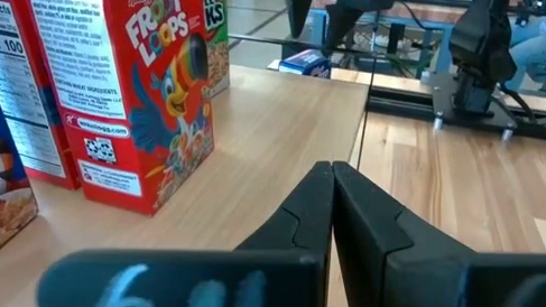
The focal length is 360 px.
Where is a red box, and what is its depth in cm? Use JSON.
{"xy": [118, 11], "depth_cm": 14.4}
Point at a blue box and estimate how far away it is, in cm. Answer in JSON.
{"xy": [307, 63], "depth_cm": 48.1}
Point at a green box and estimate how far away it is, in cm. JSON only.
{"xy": [215, 19], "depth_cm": 29.9}
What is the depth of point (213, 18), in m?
0.297
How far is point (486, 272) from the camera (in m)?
0.035
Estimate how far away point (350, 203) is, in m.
0.079
